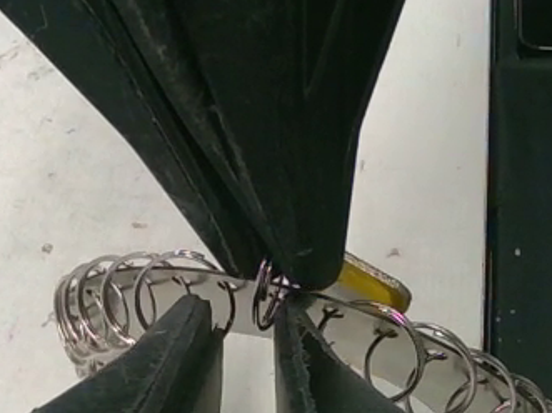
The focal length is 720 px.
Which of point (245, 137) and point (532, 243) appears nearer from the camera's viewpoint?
point (245, 137)

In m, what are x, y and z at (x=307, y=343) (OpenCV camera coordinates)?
(0.005, 0.021, 0.112)

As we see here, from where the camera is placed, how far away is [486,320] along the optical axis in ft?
0.947

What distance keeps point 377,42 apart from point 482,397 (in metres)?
0.076

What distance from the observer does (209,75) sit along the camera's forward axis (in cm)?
9.0

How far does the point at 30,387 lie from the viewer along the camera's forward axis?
29.0cm

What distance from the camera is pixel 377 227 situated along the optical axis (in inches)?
12.56

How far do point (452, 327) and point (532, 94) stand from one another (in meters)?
0.134

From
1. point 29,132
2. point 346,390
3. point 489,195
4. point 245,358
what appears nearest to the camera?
point 346,390

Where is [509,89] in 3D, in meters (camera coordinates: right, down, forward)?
(0.115, -0.058, 0.358)

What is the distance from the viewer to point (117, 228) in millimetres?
332

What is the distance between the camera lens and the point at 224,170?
0.348ft

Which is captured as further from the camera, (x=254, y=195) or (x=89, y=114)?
(x=89, y=114)

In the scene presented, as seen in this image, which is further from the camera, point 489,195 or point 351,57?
point 489,195

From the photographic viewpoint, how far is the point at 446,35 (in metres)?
0.387

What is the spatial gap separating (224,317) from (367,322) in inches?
1.13

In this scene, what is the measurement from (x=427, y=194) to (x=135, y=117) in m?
0.244

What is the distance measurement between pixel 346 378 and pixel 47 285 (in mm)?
247

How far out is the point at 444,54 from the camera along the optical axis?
0.379 meters

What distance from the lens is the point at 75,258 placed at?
0.324m

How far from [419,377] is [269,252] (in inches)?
1.73

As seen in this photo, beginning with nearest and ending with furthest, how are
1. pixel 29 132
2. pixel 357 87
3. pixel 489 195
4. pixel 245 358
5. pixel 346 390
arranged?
1. pixel 346 390
2. pixel 357 87
3. pixel 245 358
4. pixel 489 195
5. pixel 29 132

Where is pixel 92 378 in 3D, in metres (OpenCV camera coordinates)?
(-0.025, 0.023, 0.097)
